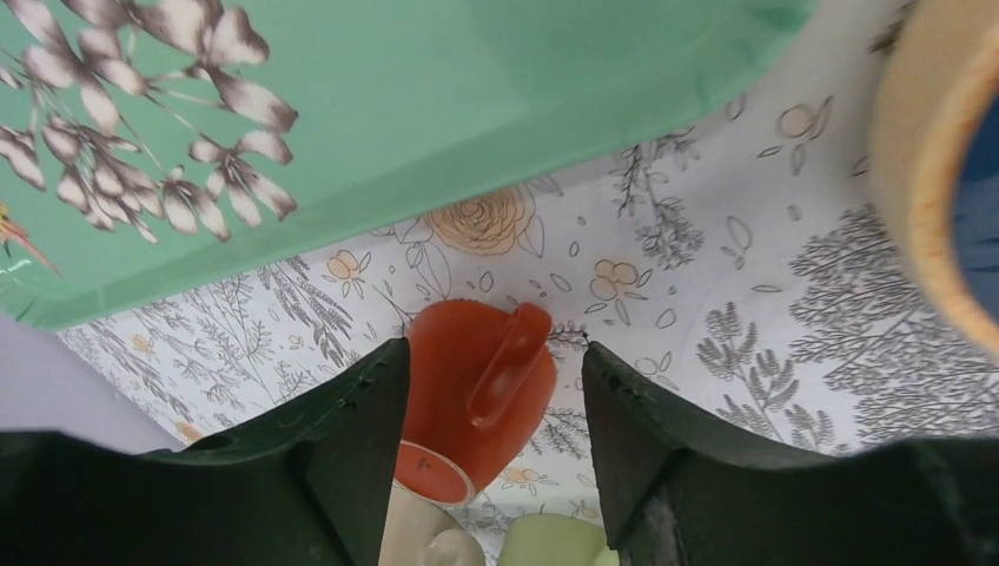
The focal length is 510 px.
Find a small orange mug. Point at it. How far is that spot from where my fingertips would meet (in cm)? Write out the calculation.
Where the fingertips would meet: pixel (494, 352), depth ~ 14.9 cm
Small orange mug: pixel (480, 359), depth ~ 17.2 cm
Ahead = object depth - fingertip depth = 17.2 - 14.9 = 2.3 cm
Right of the fingertips ~ -0.5 cm
Down from the fingertips ~ 0.5 cm
Straight-line distance = sqrt(ahead**2 + right**2 + down**2) = sqrt(2.3**2 + (-0.5)**2 + 0.5**2) = 2.4 cm
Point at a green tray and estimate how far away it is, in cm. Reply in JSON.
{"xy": [428, 100], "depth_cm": 14.2}
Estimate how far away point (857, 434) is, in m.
0.170
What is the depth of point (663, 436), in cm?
7.9
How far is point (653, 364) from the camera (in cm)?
18.1
